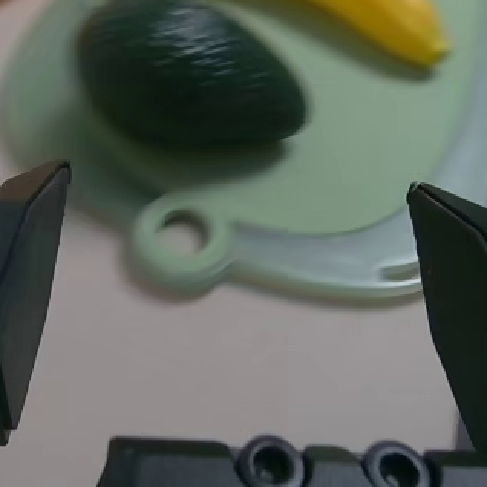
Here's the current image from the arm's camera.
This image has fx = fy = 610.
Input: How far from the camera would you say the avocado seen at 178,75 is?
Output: 20.2 cm
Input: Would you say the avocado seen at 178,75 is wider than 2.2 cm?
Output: yes
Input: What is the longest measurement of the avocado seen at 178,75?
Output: 8.2 cm
